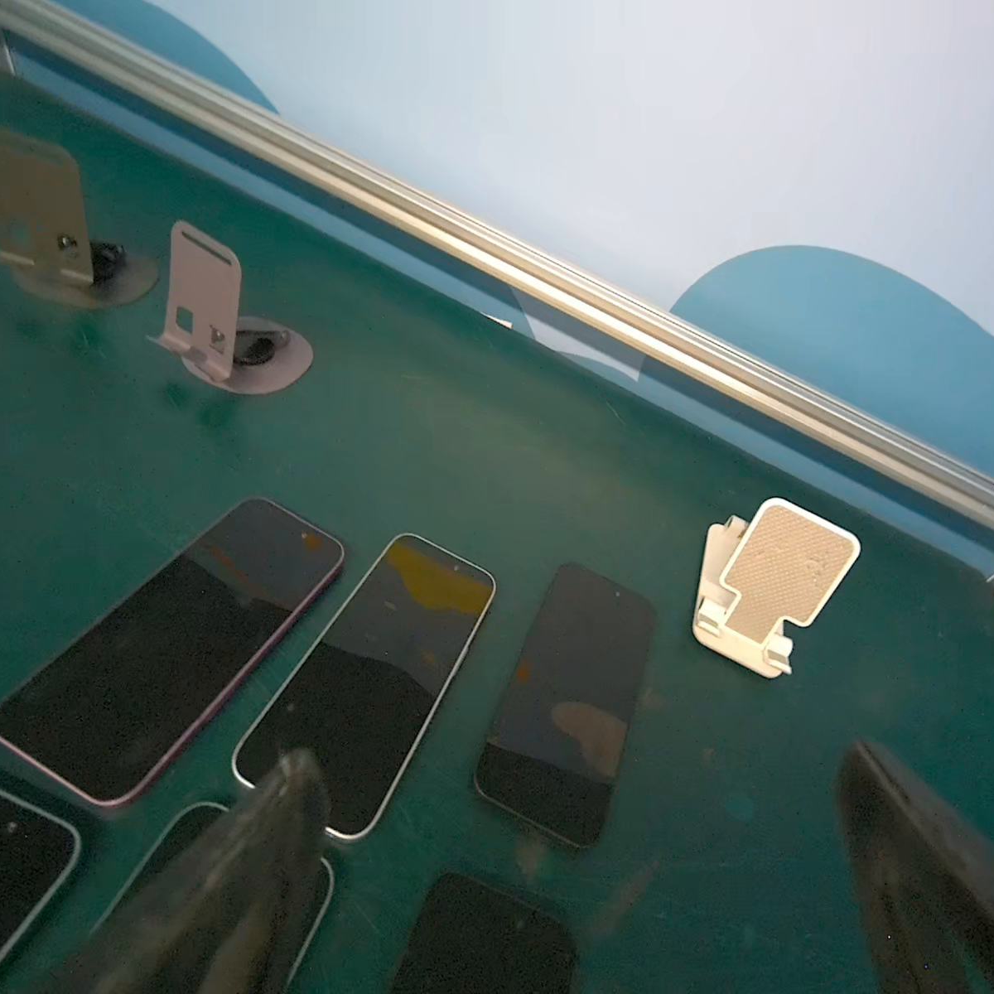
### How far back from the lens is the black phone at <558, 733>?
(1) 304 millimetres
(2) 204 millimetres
1

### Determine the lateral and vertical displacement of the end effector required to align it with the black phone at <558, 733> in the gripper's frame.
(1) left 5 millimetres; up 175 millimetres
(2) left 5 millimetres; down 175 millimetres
2

